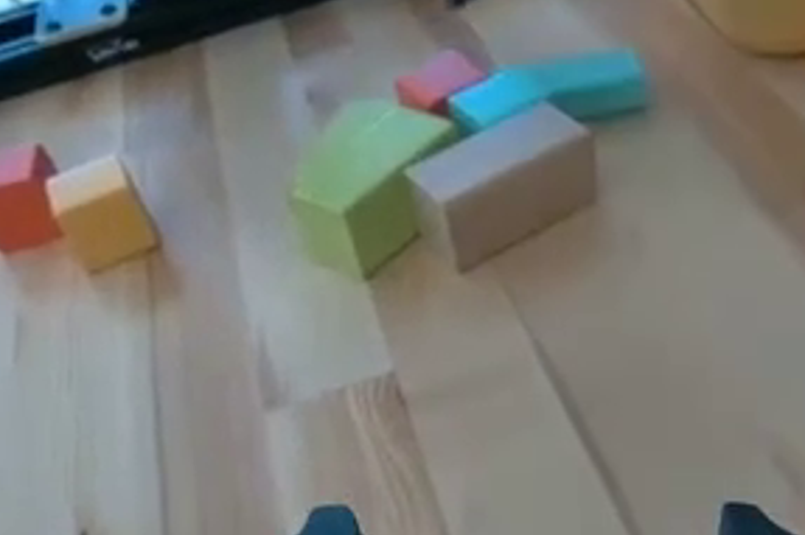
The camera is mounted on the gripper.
Prompt: To make the blue block at 509,93 bump the red block at 9,203 by a sideways shove, should the shove go rightward or leftward, as the camera sees it?
Response: leftward

Prompt: With scissors working down from the picture's top, which of the blue block at 509,93 or the beige block at 514,177 do they reach first?
Response: the blue block

Prompt: To line the red block at 9,203 up horizontally with the beige block at 514,177 in the image, which way should it slide, right or left?
Response: right

